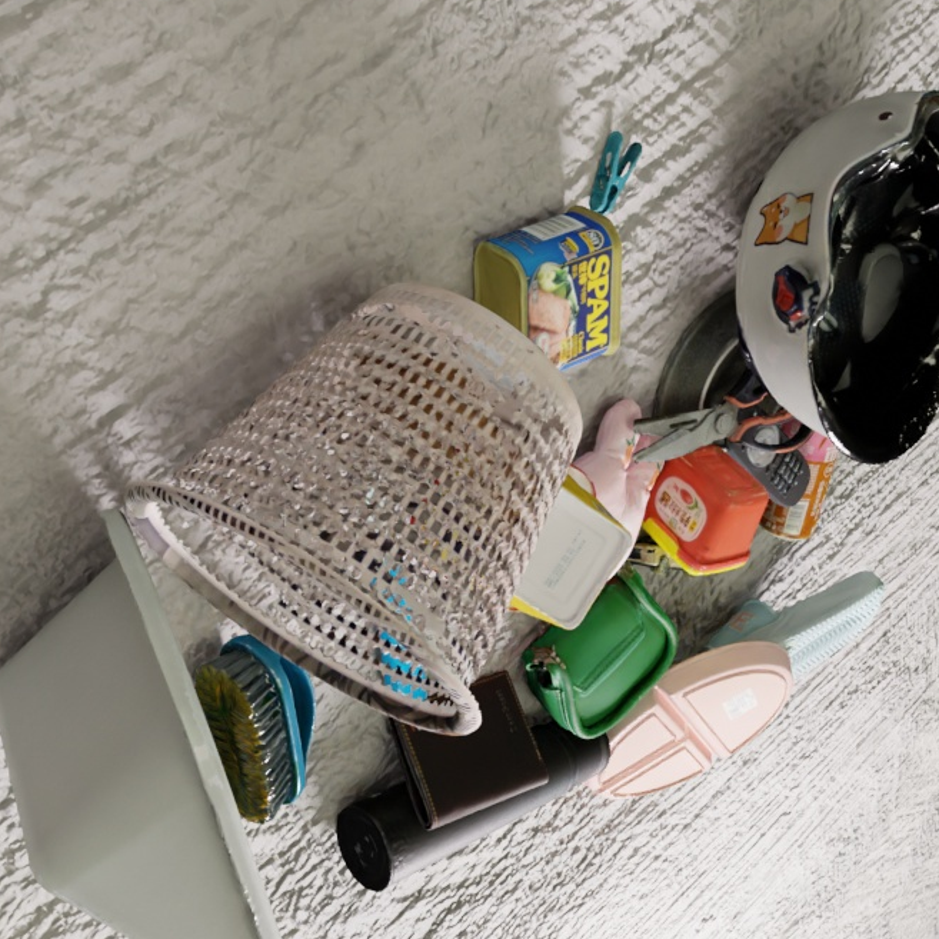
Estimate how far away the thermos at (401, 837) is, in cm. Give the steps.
Opposite edges: (347, 868), (602, 736)
True size across the line of sight ≈ 23.4 cm
Size in pixels = √((602 − 347)² + (868 − 736)²) = 287 px
Focal length ≈ 1310 px
Depth = focal length × true size / size in pixels = 1310 × 23.4 / 287 = 106.8 cm
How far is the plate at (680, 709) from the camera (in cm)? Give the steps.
Opposite edges: (590, 784), (790, 659)
True size across the line of sight ≈ 21.9 cm
Size in pixels = √((790 − 590)² + (784 − 659)²) = 236 px
Depth = focal length × true size / size in pixels = 1310 × 21.9 / 236 = 121.6 cm
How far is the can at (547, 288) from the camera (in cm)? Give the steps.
Opposite edges: (565, 211), (565, 371)
True size across the line of sight ≈ 10.5 cm
Size in pixels = 371 − 211 = 160 px
Depth = focal length × true size / size in pixels = 1310 × 10.5 / 160 = 86.0 cm
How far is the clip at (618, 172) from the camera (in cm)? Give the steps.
Opposite edges: (624, 137), (592, 211)
True size across the line of sight ≈ 5.5 cm
Size in pixels = √((624 − 592)² + (211 − 137)²) = 81 px
Depth = focal length × true size / size in pixels = 1310 × 5.5 / 81 = 89.0 cm
